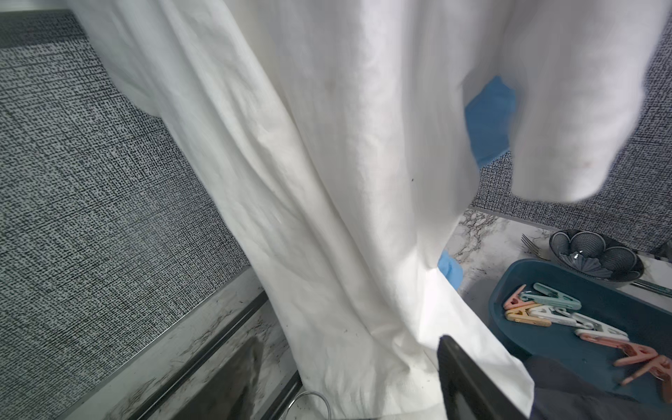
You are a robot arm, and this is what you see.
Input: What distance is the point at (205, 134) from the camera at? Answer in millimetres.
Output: about 184 mm
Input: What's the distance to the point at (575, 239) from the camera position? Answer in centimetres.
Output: about 43.1 cm
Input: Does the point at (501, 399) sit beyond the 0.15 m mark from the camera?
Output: no
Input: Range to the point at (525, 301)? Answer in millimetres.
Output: about 378 mm
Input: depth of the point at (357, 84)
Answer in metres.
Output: about 0.106 m
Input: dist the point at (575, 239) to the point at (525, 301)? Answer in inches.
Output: about 6.6 in
